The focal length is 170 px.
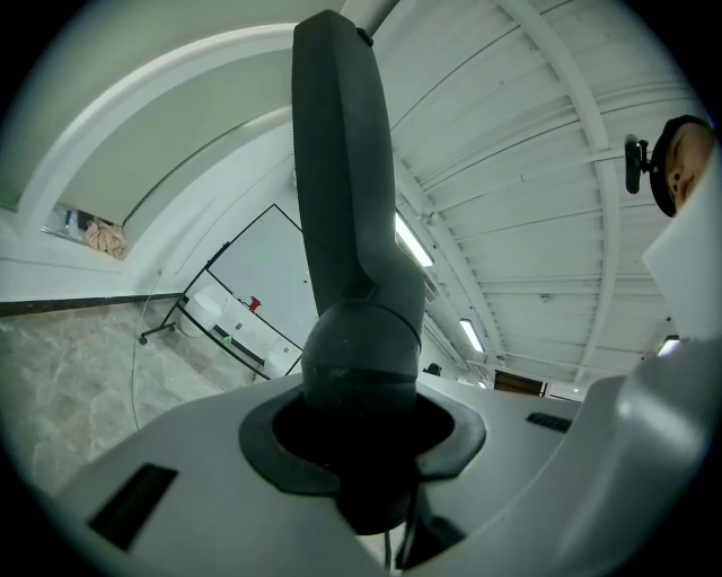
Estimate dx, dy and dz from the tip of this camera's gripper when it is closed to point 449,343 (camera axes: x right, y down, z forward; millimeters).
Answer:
(2078, 1279, 3399)

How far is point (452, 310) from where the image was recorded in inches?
109.81

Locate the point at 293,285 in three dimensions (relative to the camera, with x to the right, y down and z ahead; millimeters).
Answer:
(-606, 6, 1551)

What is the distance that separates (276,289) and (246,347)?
1.45 m

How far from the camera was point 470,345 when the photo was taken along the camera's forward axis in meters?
3.41

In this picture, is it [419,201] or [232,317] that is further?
[232,317]

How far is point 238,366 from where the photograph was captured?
179.3 cm

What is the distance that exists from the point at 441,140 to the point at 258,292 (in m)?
2.13

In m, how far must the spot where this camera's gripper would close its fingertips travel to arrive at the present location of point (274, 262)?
1.59

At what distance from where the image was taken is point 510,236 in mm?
1376

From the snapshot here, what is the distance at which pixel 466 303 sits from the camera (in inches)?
103.98

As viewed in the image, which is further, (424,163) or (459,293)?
(459,293)

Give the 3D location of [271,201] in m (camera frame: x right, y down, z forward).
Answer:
(-1.344, -1.303, 2.321)

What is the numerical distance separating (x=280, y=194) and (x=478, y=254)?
297.7 cm

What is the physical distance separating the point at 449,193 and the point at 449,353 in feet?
13.00

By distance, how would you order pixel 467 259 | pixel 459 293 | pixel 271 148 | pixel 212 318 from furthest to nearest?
1. pixel 459 293
2. pixel 467 259
3. pixel 212 318
4. pixel 271 148

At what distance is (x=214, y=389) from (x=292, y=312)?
106.2 centimetres

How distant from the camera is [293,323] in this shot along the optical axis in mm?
1541

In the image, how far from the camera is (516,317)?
206.9 centimetres

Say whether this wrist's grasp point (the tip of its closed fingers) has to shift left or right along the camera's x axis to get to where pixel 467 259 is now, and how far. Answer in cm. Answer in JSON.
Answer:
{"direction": "right", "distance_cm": 142.7}

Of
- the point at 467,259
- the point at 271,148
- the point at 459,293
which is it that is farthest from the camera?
the point at 459,293

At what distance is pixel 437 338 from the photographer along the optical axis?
369.5cm

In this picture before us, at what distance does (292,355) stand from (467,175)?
293.2 cm

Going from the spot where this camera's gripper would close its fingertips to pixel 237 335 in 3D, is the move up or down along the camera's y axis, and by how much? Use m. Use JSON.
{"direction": "down", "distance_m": 0.682}

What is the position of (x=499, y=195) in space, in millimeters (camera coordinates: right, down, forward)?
(1283, -817, 1182)

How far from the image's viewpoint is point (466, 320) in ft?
8.07

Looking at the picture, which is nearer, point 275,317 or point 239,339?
point 275,317
